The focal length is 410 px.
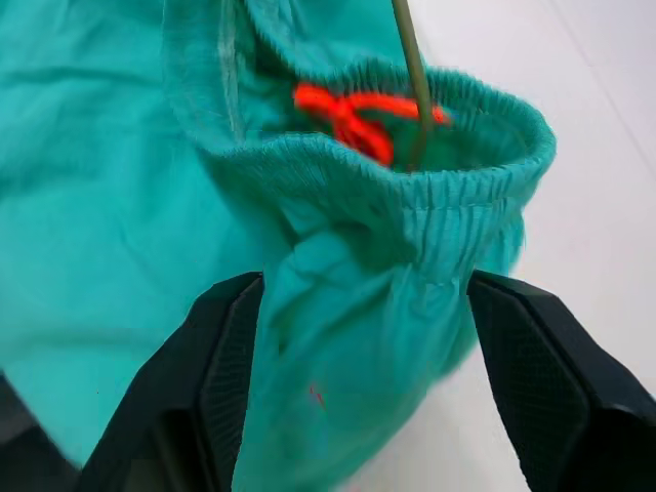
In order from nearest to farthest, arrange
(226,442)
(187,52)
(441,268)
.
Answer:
(226,442) < (441,268) < (187,52)

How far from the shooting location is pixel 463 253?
0.303ft

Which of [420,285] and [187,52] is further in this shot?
[187,52]

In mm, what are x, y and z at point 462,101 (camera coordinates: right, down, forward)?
(39, -40, 112)

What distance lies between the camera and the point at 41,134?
6.20 inches

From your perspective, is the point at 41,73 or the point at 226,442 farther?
the point at 41,73

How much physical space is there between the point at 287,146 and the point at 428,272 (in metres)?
0.044

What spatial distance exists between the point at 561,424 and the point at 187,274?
0.126m

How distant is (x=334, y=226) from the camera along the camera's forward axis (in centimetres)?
11.1

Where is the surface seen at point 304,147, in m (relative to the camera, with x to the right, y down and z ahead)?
(-0.004, -0.022, 0.088)

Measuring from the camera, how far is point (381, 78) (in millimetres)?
120

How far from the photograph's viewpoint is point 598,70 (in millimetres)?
294

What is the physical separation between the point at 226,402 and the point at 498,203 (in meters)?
0.070

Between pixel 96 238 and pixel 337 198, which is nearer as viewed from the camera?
pixel 337 198

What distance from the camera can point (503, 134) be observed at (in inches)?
4.17

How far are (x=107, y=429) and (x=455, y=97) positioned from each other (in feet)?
0.366

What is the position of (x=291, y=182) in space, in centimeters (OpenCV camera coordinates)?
(-0.8, -1.6, 10.2)

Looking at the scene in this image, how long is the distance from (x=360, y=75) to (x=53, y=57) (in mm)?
134

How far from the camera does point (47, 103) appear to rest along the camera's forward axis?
6.35 inches

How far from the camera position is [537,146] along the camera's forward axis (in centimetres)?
9.7

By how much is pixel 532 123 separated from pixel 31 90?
18.5 cm

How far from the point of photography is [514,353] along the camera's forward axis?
78 mm

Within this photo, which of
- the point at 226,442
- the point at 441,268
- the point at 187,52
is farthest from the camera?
the point at 187,52
